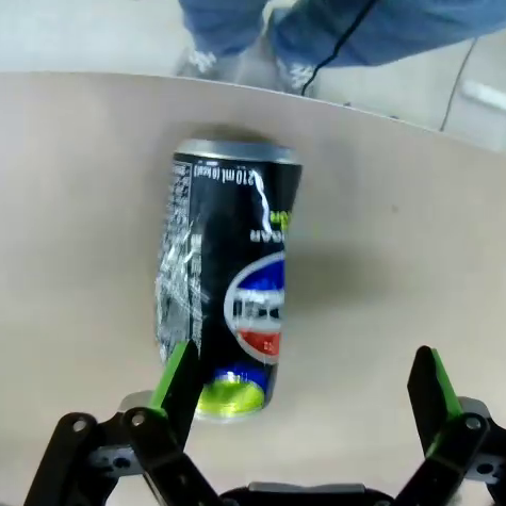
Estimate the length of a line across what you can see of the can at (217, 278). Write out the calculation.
Real size ~ 5.1 cm
Opposite edges: (159, 271), (283, 286)
Size in pixels = sqrt((283 - 159)**2 + (286 - 271)**2) = 125 px
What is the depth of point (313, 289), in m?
0.22
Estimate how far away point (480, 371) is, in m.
0.30
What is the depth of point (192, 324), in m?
0.15
